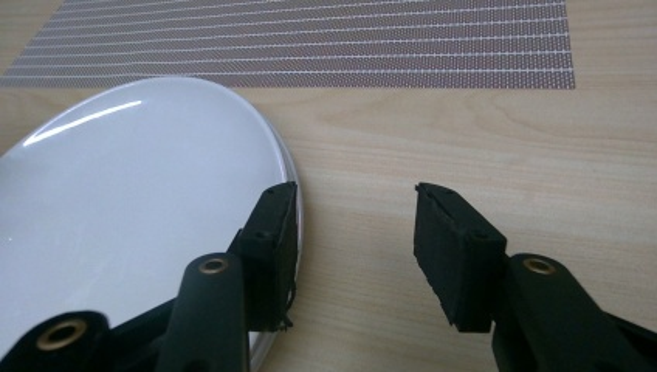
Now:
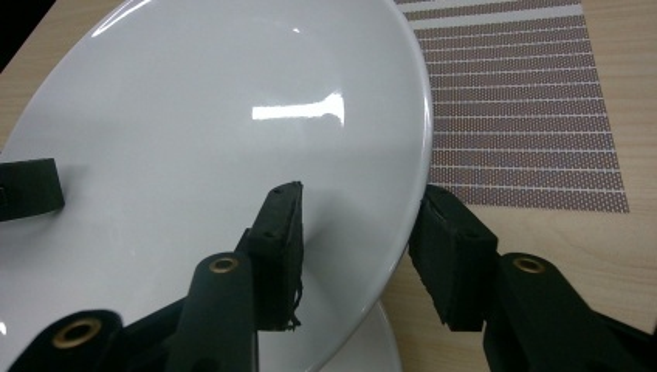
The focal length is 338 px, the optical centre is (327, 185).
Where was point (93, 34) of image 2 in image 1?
out of view
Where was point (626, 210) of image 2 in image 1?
[572, 86]
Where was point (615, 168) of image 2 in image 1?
[567, 49]
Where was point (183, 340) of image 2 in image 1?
on the gripper
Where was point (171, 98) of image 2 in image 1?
out of view
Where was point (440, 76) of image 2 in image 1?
out of view
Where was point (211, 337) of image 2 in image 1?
on the gripper
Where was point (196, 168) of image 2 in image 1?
out of view
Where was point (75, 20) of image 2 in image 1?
out of view
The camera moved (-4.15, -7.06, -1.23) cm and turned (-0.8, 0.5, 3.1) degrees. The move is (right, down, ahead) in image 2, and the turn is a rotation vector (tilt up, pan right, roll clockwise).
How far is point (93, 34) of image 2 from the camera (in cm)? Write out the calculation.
Same point in image 1: out of view, so can't triangulate
Depth ~ 17.3 cm
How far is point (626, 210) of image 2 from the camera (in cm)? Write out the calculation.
Same point in image 1: (572, 86)
Lens distortion: small
With the camera's turn undone = (572, 86) rotated by (0.8, -0.5, -3.1) degrees = (563, 68)
Disparity in y = 68 - 210 = -142 px
Pixels from centre = 68 - 185 = -117 px
Depth = (focal length * move down - pixels from centre * move ahead) / disparity = (338 * (-7.06) - (-117) * (-1.23)) / (-142) = (-2386.28 - 143.91) / (-142) = -2530.19 / (-142) = 17.8 cm
